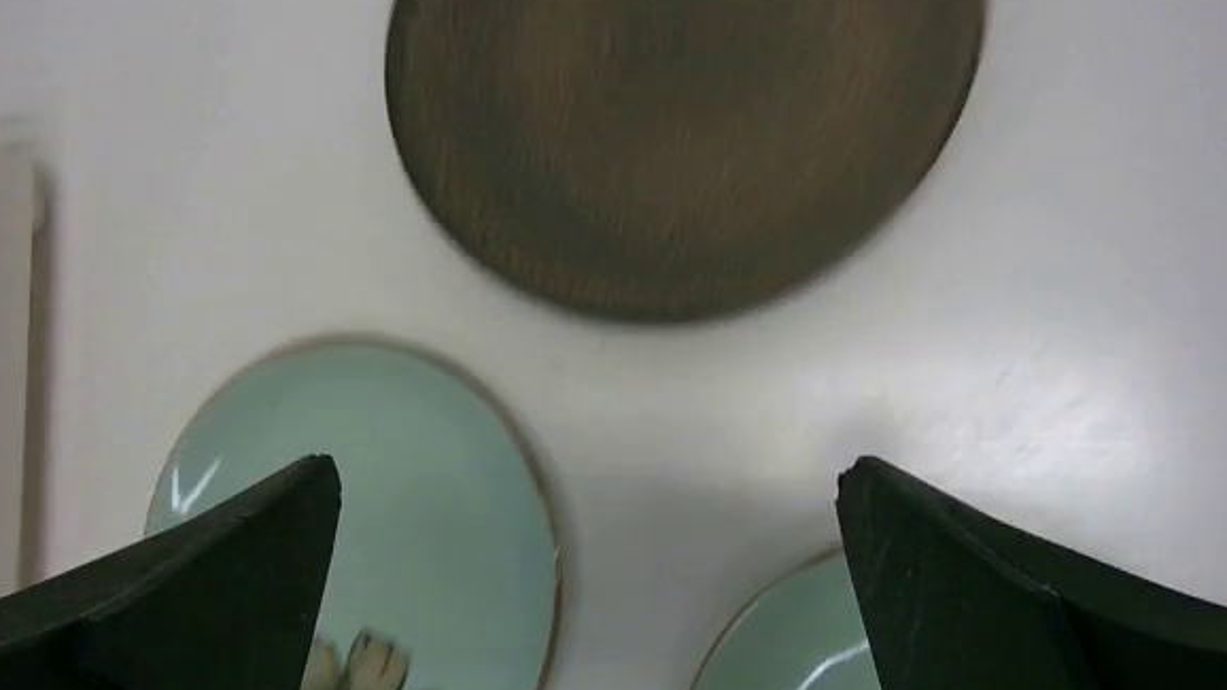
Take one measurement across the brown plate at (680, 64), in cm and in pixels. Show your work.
True size ~ 23.2 cm
Opposite edges: (387, 76), (971, 76)
Size in pixels = 971 - 387 = 584 px
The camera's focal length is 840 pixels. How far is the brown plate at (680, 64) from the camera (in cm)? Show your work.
Depth = focal length * true size / size in pixels = 840 * 23.2 / 584 = 33.4 cm
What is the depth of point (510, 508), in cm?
33.5
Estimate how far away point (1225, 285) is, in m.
0.27
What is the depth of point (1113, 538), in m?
0.27
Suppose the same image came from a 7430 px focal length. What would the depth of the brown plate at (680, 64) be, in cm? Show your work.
Depth = focal length * true size / size in pixels = 7430 * 23.2 / 584 = 295.2 cm
